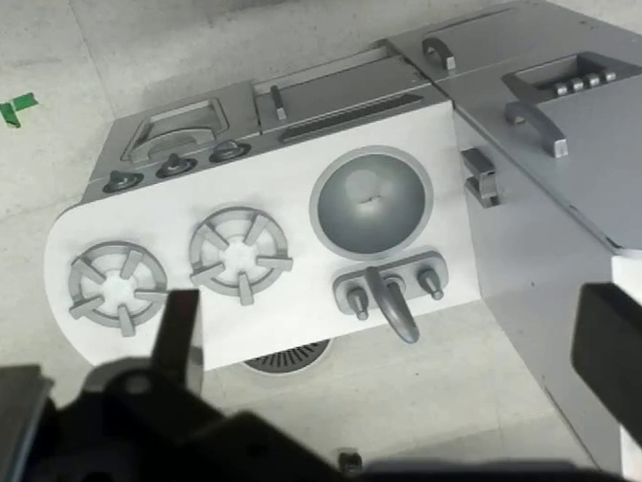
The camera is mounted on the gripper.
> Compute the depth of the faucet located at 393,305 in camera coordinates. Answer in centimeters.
87.5 cm.
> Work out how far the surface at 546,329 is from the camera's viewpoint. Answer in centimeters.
76.0 cm.
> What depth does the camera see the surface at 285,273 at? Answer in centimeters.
95.6 cm.
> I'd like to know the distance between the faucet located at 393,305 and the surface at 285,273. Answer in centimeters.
16.6 cm.
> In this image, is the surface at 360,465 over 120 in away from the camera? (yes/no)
No.
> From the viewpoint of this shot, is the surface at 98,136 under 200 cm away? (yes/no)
Yes.
